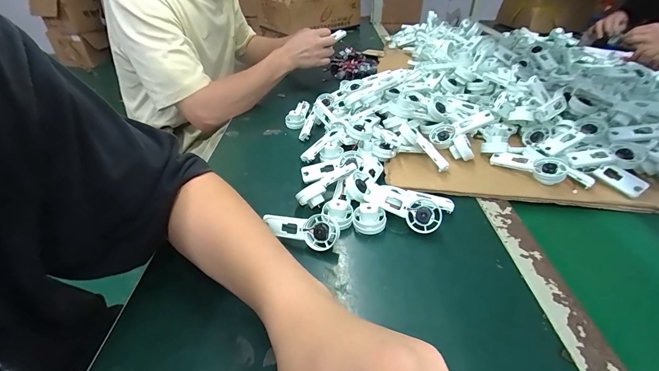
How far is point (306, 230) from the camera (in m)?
0.35
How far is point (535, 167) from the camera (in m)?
0.43
